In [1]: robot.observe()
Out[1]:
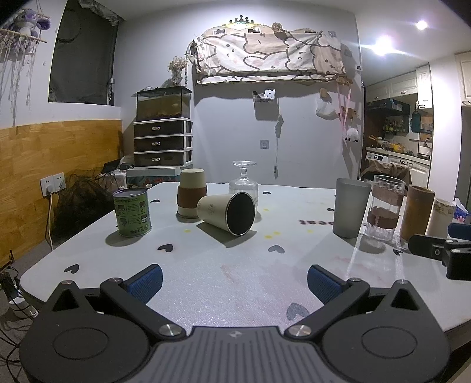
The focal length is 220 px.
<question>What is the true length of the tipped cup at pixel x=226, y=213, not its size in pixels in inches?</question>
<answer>roughly 4.5 inches</answer>
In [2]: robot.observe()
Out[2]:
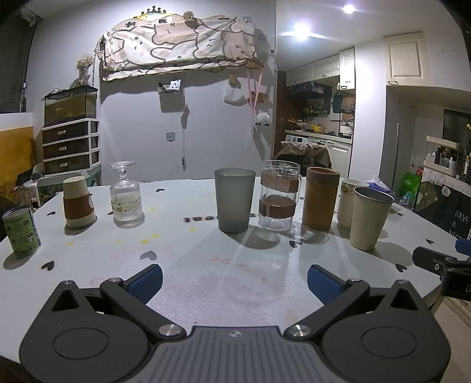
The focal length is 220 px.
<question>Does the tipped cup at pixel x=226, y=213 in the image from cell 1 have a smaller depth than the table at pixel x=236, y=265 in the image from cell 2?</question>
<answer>no</answer>
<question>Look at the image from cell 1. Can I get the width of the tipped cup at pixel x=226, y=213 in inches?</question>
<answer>roughly 2.8 inches</answer>
